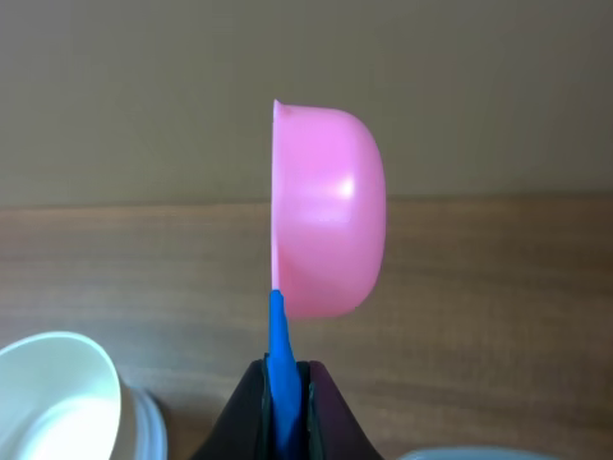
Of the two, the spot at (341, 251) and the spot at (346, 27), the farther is the spot at (346, 27).
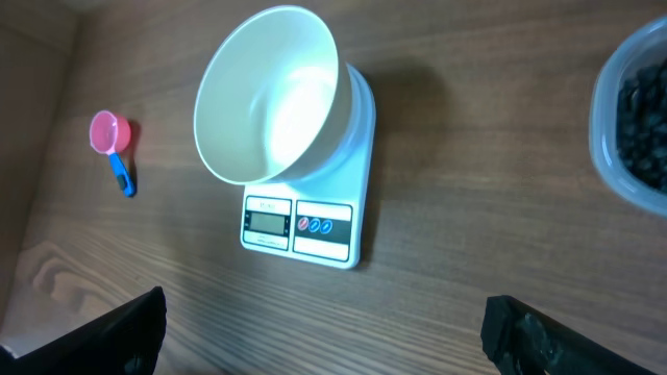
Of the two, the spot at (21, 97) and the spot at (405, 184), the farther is the spot at (21, 97).
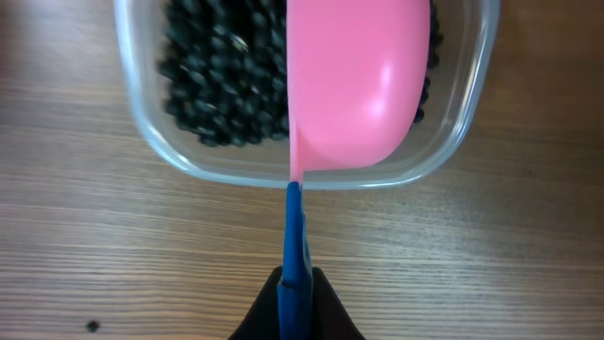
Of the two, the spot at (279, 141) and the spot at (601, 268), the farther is the spot at (601, 268).
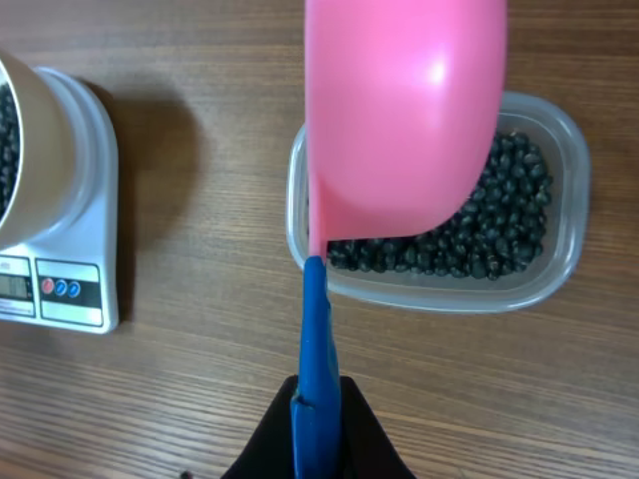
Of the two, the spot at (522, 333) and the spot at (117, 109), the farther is the spot at (117, 109).
